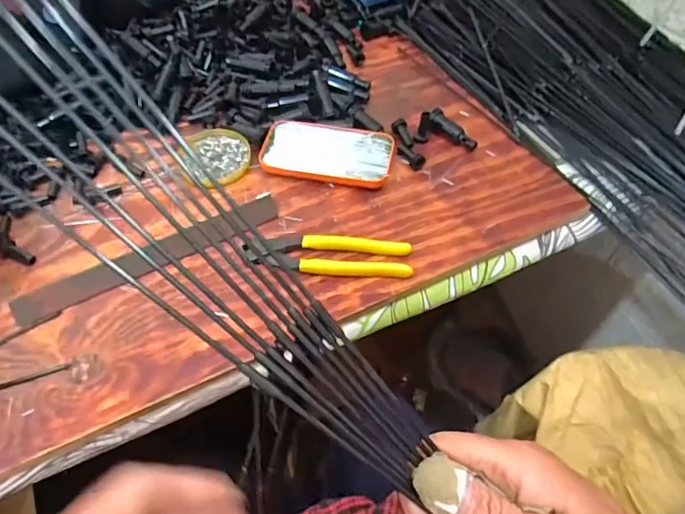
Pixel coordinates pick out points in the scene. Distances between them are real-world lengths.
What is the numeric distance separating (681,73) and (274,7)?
53.7cm

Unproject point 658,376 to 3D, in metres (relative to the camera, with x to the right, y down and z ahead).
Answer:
(0.378, 0.143, 0.626)

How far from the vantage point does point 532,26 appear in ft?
2.211

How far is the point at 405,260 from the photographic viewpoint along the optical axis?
499mm

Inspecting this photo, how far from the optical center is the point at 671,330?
81.1 centimetres

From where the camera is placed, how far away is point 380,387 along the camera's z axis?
0.231m

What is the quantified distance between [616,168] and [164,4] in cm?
62.1

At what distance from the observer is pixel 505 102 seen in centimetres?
62.4

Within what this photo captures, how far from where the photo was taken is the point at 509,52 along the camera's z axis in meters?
0.657

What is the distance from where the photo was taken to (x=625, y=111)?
60.2cm

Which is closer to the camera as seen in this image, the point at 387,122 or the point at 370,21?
the point at 387,122

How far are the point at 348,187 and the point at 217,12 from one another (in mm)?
364

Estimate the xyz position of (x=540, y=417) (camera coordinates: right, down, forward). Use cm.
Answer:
(24.9, 20.3, 64.9)

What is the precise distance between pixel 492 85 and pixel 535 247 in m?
0.227

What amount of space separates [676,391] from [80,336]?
656mm

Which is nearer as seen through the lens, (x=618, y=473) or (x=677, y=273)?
(x=677, y=273)

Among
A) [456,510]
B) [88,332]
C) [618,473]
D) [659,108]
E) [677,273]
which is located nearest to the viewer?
[456,510]

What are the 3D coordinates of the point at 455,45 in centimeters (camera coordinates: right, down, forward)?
(15.4, -29.0, 69.1)

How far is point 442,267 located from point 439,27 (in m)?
0.403

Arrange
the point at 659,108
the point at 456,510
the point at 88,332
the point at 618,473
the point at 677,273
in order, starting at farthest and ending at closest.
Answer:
the point at 618,473, the point at 659,108, the point at 677,273, the point at 88,332, the point at 456,510

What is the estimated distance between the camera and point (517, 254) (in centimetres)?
53.6

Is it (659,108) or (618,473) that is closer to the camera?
(659,108)

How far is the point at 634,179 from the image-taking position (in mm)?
575
